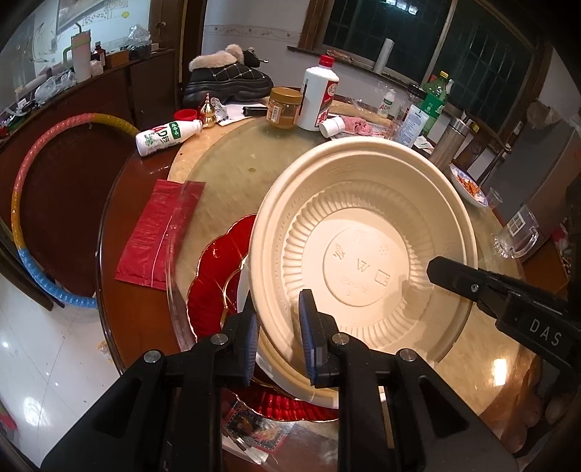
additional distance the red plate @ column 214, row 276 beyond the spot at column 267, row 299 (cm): 9
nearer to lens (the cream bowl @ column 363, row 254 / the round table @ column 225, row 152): cream bowl
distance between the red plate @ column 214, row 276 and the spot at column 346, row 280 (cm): 11
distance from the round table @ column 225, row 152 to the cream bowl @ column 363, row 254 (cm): 35
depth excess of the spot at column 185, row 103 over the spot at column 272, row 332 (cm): 37
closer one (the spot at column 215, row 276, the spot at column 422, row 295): spot at column 422, row 295
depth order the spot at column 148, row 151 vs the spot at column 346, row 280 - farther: spot at column 148, row 151
